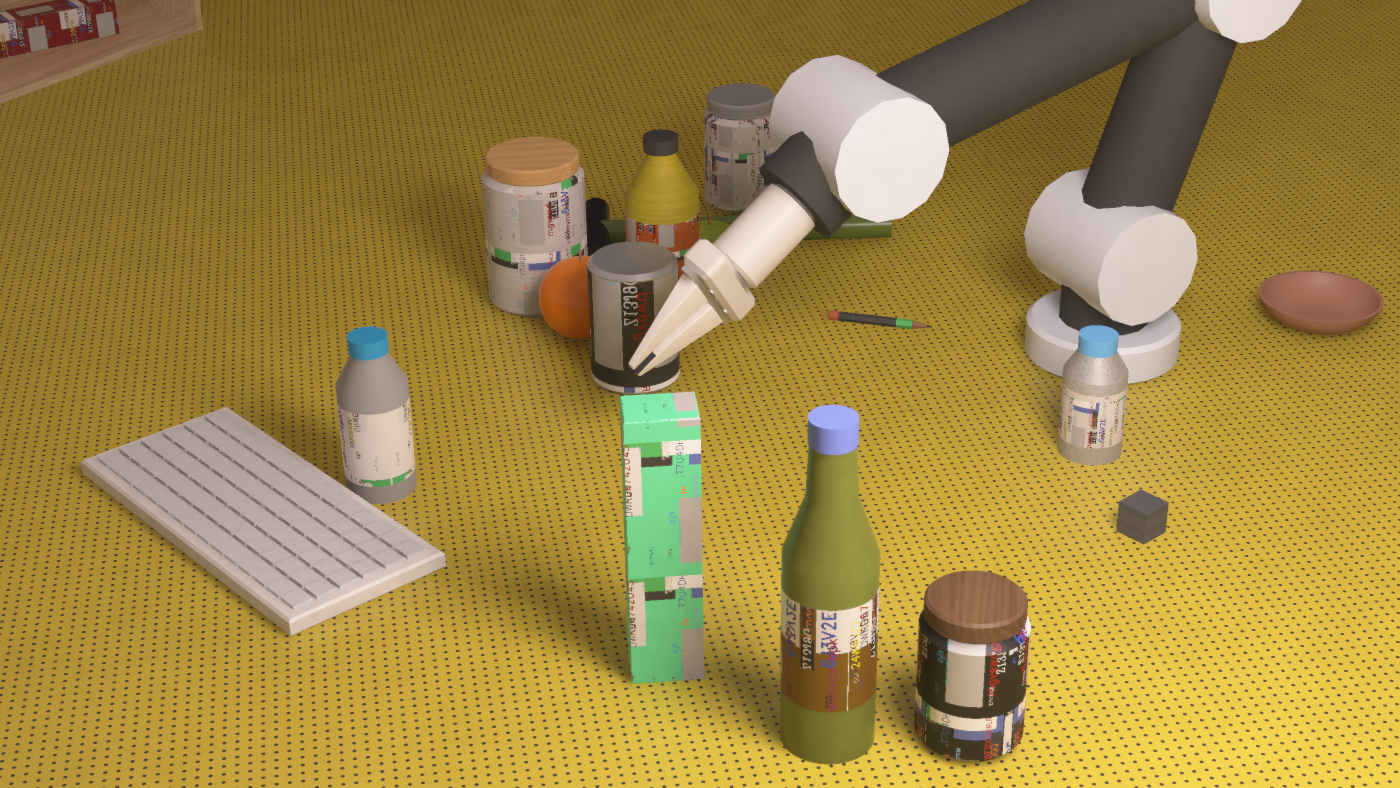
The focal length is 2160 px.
**Question:** The bottle at (1093, 399) — depth, in meters? Roughly is fine. Tell me briefly.
**Answer:** Estimated at 1.6 metres.

**Question:** how far is it the block at (1142, 516) to the bowl at (1320, 301)
In meters, please. Roughly is fine. Tell me briefly.
**Answer:** Estimated: 0.5 metres.

**Question:** Could you tell me whether the jar at (972, 666) would fit into a gap 0.1 metres wide? True or false?
**Answer:** True.

**Question:** Is the breadth of the bottle at (1093, 399) smaller than 0.024 metres? True or false?
**Answer:** False.

**Question:** From this vantage point, how far off is the jar at (972, 666), in meters? Roughly is fine. Answer in a sentence.
**Answer:** The camera is 1.3 metres from the jar at (972, 666).

